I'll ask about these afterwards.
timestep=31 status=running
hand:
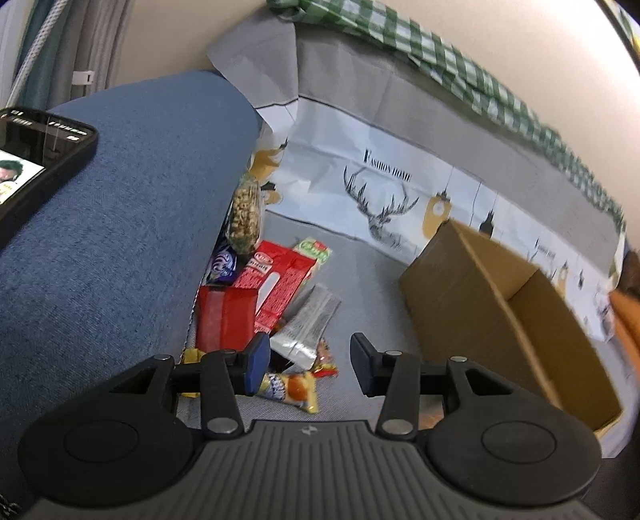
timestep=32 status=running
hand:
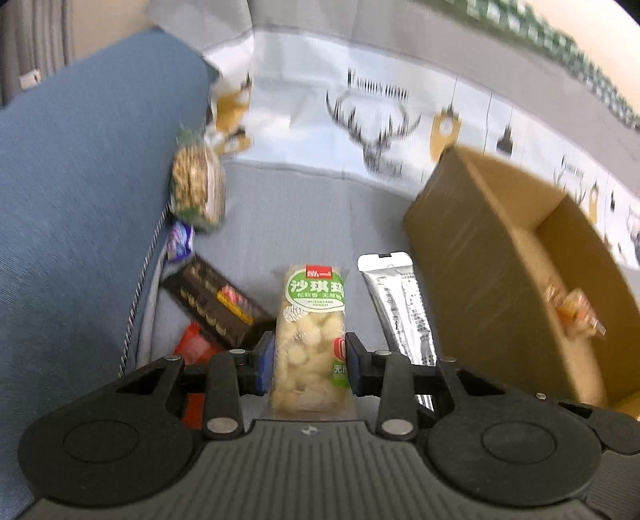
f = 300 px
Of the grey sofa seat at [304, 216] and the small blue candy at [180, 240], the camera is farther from the grey sofa seat.
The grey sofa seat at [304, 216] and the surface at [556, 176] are 27.6 in apart.
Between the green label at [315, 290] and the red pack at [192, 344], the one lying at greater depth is the red pack.
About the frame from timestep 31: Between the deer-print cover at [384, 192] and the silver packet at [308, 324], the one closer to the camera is the silver packet.
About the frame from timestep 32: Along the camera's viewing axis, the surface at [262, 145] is 15.4 in out.
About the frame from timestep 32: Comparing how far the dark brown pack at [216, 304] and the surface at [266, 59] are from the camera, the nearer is the dark brown pack at [216, 304].
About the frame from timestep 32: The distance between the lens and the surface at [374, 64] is 16.6 in.
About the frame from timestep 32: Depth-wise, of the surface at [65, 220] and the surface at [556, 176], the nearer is the surface at [65, 220].
